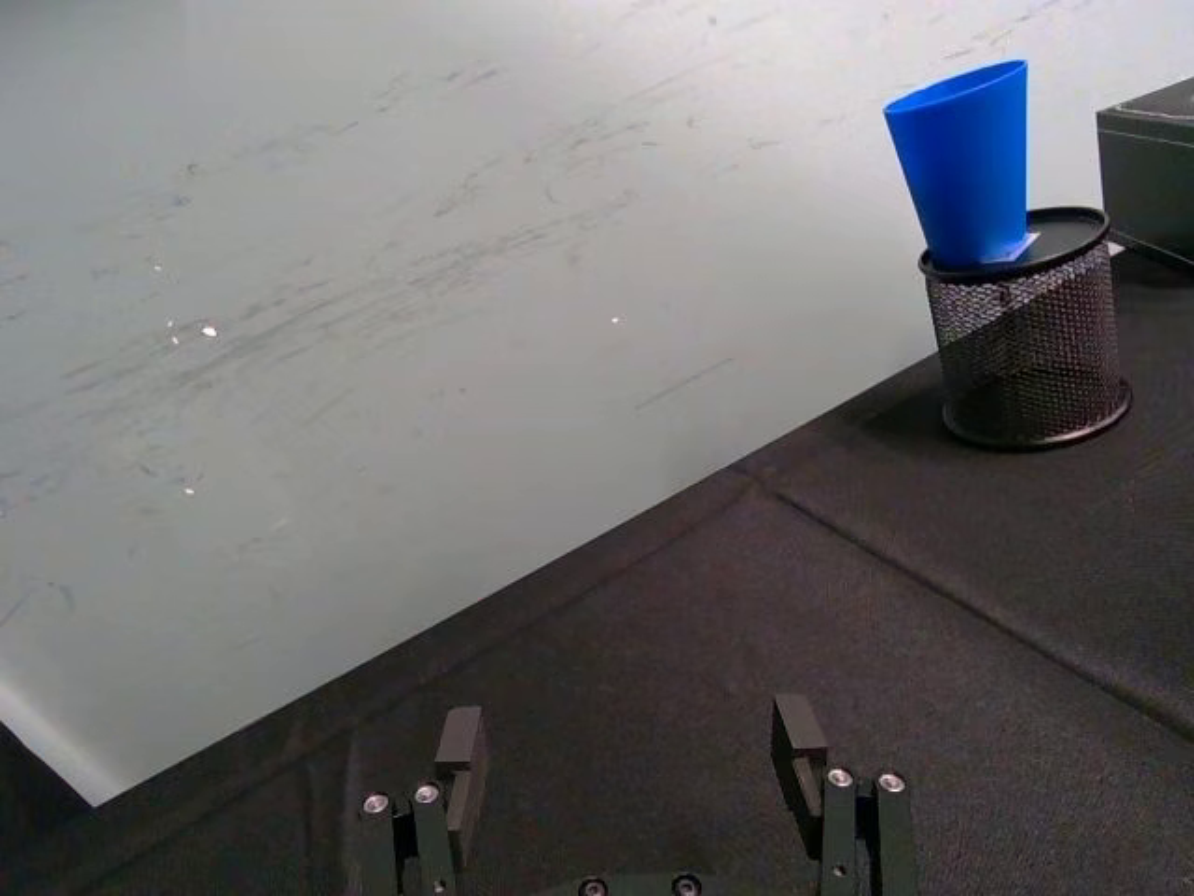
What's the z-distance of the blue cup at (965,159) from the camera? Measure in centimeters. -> ~33.6 cm
